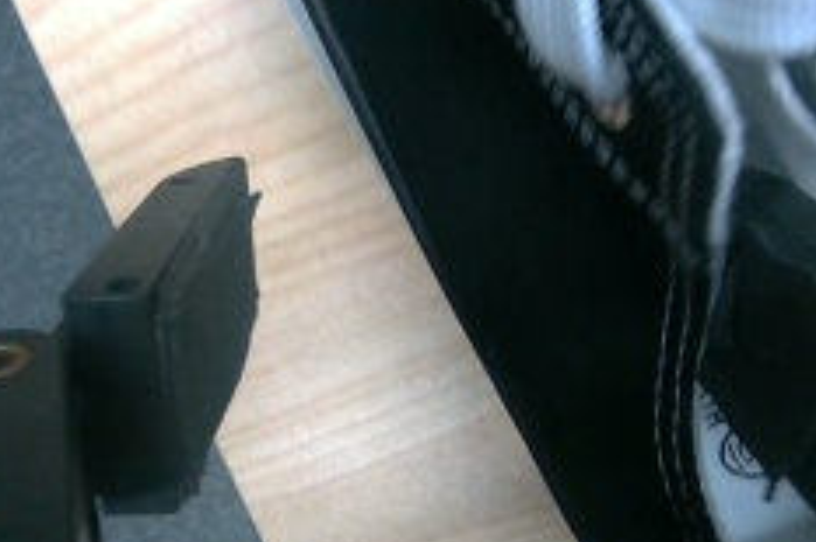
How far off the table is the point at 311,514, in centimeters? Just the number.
0.0
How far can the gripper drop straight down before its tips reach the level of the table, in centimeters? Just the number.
3.6
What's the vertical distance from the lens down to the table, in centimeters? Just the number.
14.6
